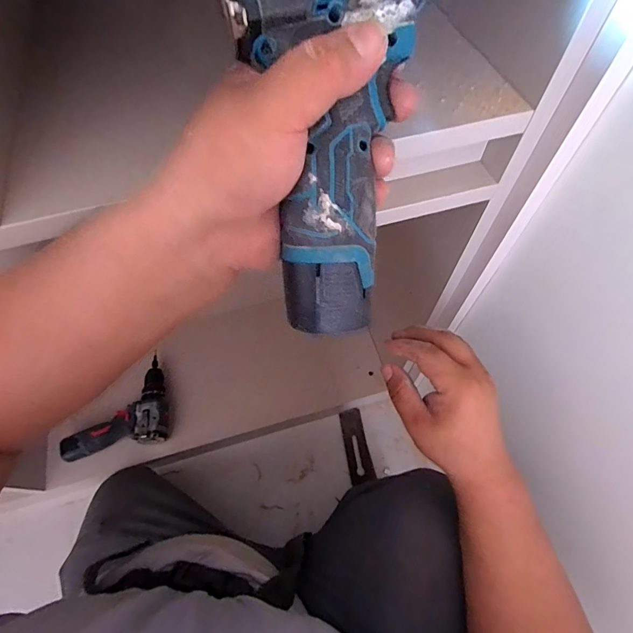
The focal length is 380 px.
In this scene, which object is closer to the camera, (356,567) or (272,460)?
(356,567)

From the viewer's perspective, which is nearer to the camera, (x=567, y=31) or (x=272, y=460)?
(x=567, y=31)

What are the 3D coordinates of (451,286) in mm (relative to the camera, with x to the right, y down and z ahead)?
(174, -39, 483)

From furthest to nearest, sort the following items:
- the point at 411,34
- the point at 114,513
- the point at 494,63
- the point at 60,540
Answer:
the point at 60,540 > the point at 114,513 > the point at 494,63 > the point at 411,34

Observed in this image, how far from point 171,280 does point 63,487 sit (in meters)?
0.87

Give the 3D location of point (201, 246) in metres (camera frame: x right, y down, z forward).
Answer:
(-0.058, -0.035, 0.189)

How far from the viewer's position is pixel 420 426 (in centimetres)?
32.5

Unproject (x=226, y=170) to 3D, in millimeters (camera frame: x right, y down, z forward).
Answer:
(-40, -65, 169)

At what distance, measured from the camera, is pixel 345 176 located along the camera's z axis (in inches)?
7.32

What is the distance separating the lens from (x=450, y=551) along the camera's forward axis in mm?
346

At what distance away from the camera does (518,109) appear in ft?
0.90

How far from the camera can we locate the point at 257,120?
0.16 m

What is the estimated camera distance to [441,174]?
0.34m

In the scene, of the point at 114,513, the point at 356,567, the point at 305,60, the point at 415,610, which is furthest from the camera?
the point at 114,513

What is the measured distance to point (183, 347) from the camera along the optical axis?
861 millimetres

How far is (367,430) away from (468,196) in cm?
65.4

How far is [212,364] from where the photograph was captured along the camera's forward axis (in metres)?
0.86

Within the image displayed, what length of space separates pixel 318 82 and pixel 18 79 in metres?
0.28

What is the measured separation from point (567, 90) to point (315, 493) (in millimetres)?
795

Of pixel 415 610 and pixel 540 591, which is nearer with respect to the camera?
pixel 540 591

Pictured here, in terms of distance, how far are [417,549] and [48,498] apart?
813mm

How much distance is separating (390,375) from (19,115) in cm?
36.5

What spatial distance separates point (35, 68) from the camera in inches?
12.53
